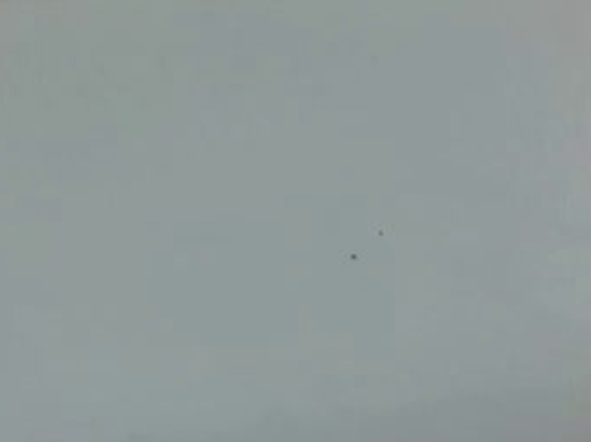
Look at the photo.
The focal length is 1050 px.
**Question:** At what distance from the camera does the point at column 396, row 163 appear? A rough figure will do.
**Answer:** 38 centimeters

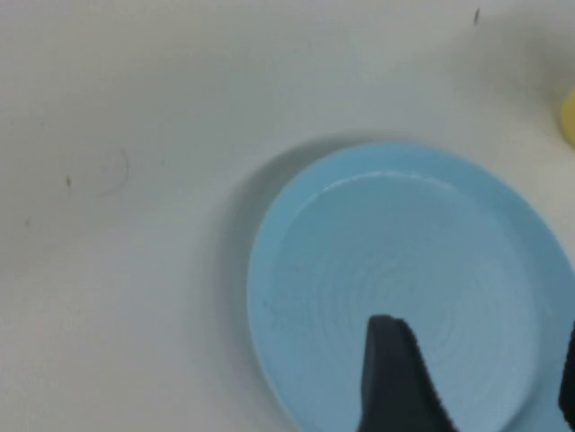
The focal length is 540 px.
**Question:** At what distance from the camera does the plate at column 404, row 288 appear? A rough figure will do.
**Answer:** 29 centimeters

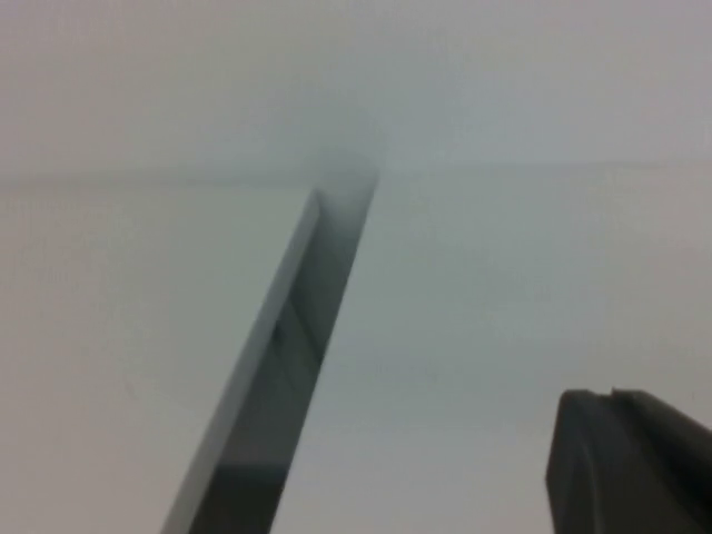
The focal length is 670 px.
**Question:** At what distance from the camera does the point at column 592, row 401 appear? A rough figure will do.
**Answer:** 11 centimeters

